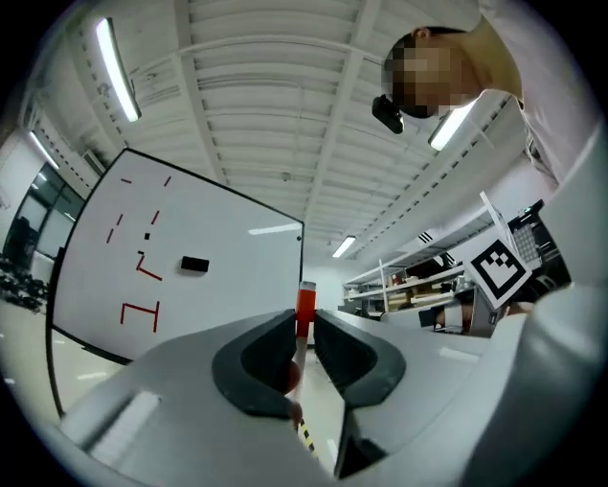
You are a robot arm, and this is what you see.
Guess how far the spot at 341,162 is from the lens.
187cm

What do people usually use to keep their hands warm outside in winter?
Gloves or mittens

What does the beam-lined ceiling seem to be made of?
The ceiling seems to be made of white-painted metal.

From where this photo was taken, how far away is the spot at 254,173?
210cm

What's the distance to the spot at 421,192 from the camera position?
198cm

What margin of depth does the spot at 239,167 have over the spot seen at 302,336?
188cm

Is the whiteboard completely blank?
No, there are red lines on the whiteboard.

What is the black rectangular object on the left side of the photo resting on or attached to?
The black rectangular object is on the whiteboard.

